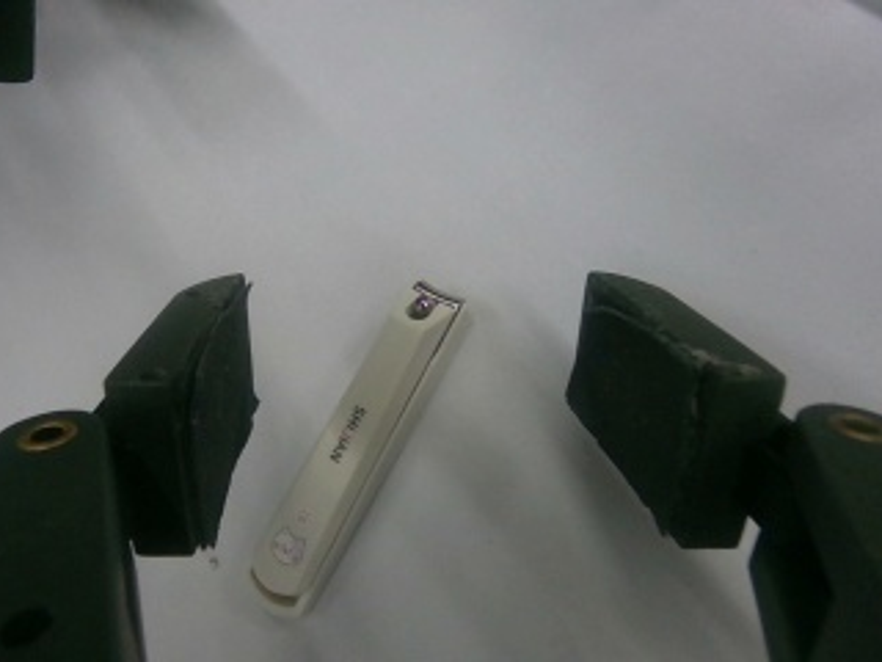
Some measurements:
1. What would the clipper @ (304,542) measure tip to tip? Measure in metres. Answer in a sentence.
Lengthwise, the clipper @ (304,542) comes in at around 0.070 m.
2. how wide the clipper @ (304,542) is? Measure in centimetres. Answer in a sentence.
The span of the clipper @ (304,542) from edge to edge is 1.4 cm.
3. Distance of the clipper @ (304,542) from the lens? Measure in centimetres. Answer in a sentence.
The clipper @ (304,542) appears at a camera distance of 11.3 cm.
